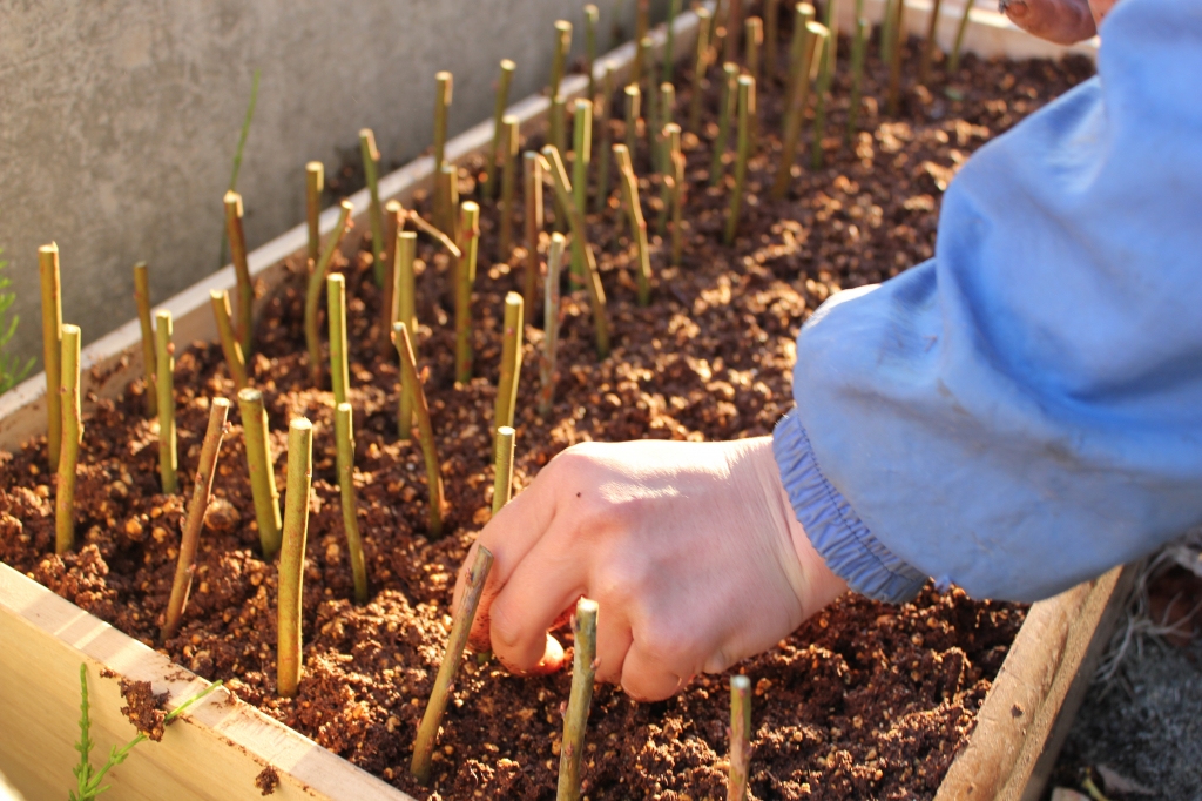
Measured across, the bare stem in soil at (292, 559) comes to 7 millimetres.
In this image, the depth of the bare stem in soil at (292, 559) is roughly 526 millimetres.
